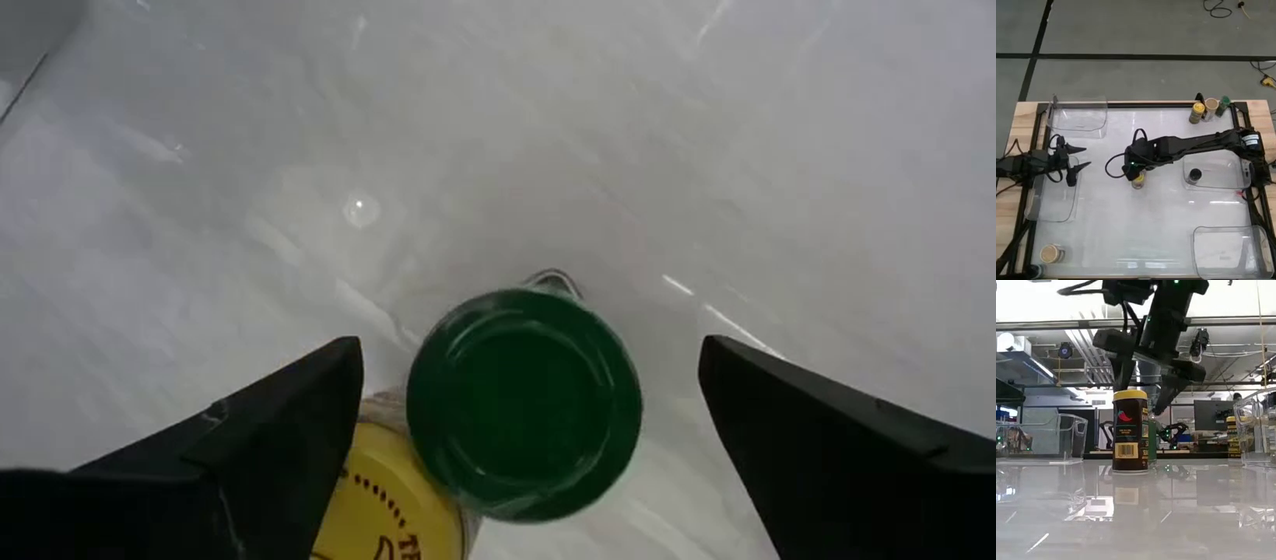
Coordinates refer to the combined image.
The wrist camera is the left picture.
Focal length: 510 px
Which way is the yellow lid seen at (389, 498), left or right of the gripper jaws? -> left
